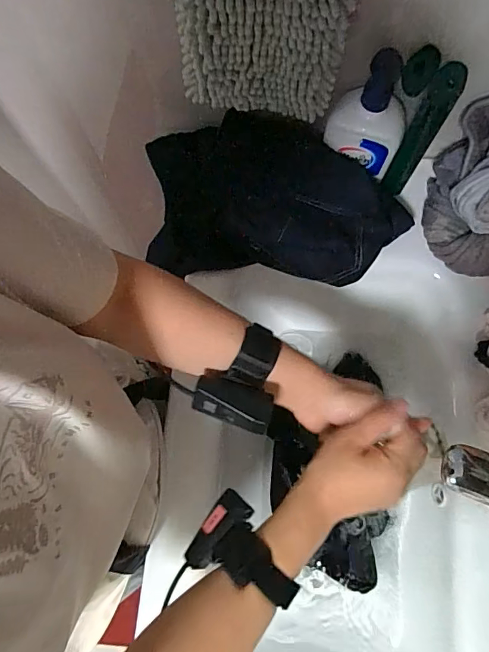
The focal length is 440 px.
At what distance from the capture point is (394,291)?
0.60m

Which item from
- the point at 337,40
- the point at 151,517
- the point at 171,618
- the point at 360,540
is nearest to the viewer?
the point at 171,618

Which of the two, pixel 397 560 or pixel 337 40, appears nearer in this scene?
pixel 337 40

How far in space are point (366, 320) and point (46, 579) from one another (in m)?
0.50

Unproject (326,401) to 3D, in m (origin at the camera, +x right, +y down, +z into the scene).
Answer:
(0.076, 0.069, 0.405)

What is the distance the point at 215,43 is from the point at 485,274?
402 mm

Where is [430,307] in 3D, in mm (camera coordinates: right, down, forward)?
(251, -25, 594)

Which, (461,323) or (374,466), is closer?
(374,466)

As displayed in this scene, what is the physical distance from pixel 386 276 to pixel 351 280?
0.06 meters

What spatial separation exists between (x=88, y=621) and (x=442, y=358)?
51.9 centimetres

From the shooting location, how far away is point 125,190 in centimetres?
81.2

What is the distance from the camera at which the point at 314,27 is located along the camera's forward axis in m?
0.39

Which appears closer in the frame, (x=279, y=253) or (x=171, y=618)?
(x=171, y=618)

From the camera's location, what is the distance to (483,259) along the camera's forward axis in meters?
0.53

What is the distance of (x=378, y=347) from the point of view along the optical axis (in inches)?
25.17

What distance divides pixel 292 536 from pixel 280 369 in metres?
0.14

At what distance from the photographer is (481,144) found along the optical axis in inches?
19.52

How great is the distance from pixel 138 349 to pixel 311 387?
0.523 ft

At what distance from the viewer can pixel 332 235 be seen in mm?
576

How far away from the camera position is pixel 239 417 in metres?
0.38

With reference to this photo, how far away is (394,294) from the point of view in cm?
60.7

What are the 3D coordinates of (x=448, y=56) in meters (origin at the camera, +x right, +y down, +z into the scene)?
(0.214, -0.283, 0.464)

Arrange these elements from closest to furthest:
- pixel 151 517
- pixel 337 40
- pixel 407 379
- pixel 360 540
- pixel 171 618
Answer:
pixel 171 618
pixel 337 40
pixel 151 517
pixel 360 540
pixel 407 379
